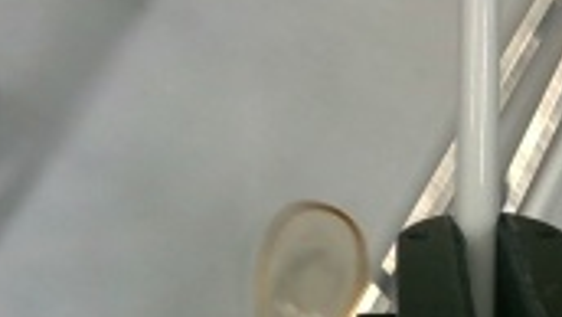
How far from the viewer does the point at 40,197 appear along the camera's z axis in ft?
0.683

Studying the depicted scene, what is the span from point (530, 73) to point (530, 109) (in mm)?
11

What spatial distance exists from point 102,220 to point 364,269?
0.072 metres

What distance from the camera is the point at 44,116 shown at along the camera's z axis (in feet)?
0.706

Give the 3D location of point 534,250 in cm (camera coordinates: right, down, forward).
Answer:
(3.3, 1.2, 8.8)

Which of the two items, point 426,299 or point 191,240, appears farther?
point 191,240

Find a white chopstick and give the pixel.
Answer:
[478,31]

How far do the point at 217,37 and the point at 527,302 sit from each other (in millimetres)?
153

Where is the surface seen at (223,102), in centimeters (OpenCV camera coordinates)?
(-1.5, -1.5, 20.8)

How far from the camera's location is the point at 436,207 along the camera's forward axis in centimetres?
18.9

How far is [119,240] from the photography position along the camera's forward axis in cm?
20.1

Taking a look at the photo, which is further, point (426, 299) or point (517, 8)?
point (517, 8)

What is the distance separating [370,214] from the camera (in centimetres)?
19.2

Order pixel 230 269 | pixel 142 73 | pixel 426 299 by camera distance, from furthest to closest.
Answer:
pixel 142 73 → pixel 230 269 → pixel 426 299

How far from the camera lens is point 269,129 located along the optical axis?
0.668 feet

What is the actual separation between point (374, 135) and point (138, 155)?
65mm

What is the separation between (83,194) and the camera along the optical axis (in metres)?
0.206

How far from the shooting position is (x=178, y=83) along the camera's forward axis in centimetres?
21.2
